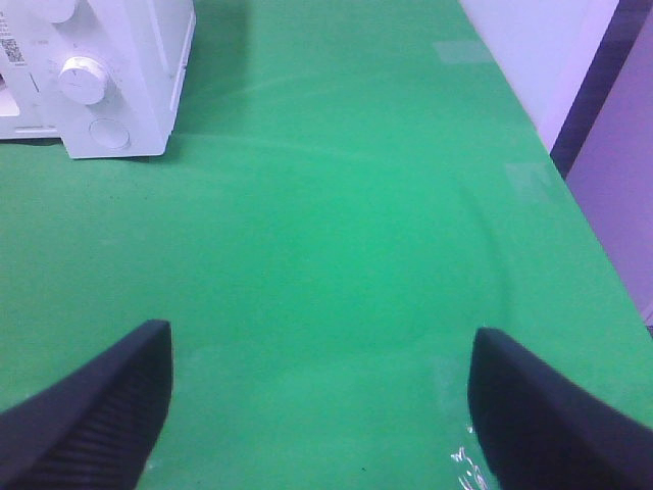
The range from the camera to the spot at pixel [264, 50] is 648 millimetres.
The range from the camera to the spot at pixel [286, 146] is 532 millimetres.
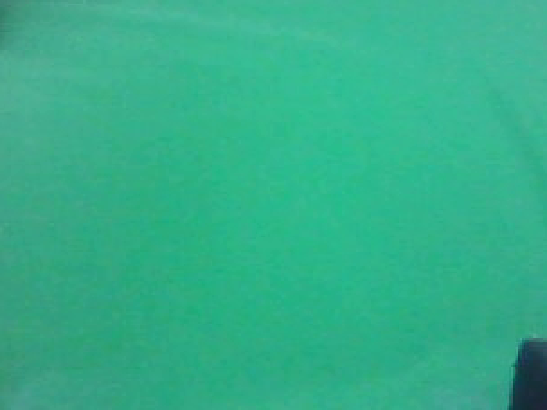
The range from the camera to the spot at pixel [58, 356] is 395 millimetres.
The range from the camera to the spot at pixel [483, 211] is 444 millimetres.
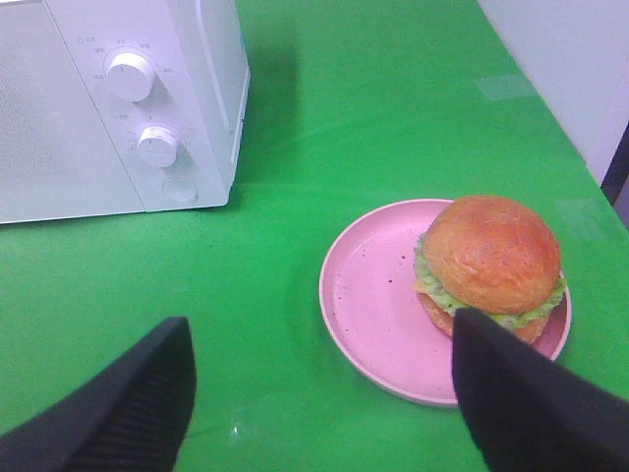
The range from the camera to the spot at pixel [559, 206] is 518 millimetres.
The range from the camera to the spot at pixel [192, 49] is 434 millimetres.
